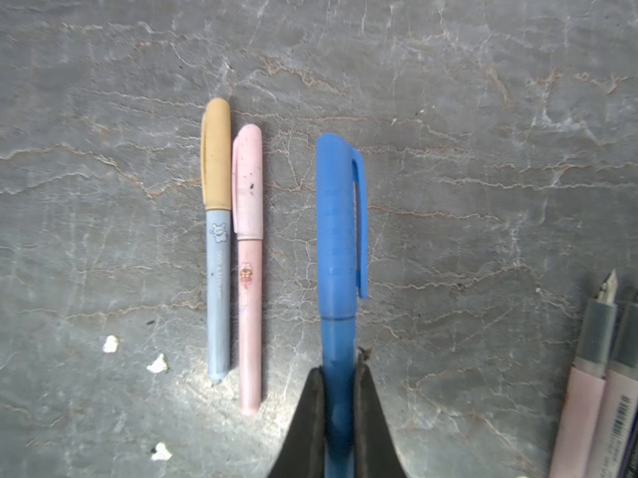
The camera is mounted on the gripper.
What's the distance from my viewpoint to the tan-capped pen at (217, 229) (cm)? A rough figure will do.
approximately 15 centimeters
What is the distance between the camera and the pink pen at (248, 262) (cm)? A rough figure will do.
approximately 14 centimeters
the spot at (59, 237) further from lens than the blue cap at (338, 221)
yes
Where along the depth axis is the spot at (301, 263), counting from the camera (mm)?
approximately 150 millimeters
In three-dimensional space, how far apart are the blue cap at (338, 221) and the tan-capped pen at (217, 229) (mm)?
approximately 82 millimeters
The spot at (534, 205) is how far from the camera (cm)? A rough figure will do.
approximately 14 centimeters
